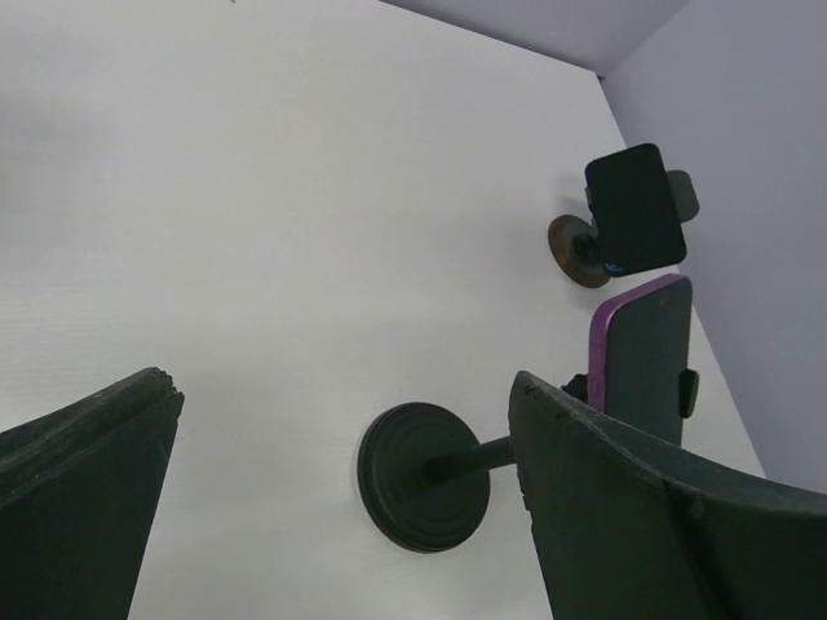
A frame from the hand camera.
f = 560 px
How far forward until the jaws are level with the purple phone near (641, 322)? 2.5 in in the pointing direction.
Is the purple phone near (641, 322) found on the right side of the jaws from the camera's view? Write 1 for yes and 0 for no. 1
